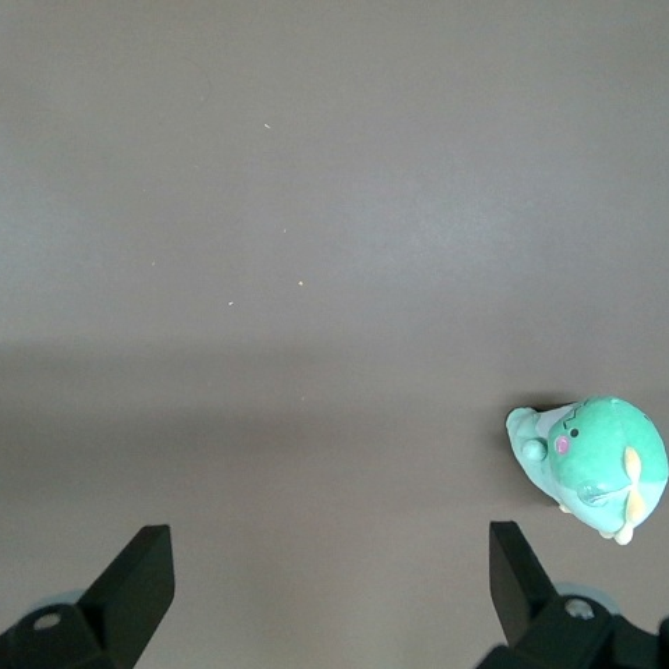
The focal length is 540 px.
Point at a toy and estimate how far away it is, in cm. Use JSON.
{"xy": [594, 453], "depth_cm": 47.2}
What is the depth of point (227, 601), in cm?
65.6
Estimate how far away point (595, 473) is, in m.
0.470
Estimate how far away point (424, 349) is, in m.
0.628
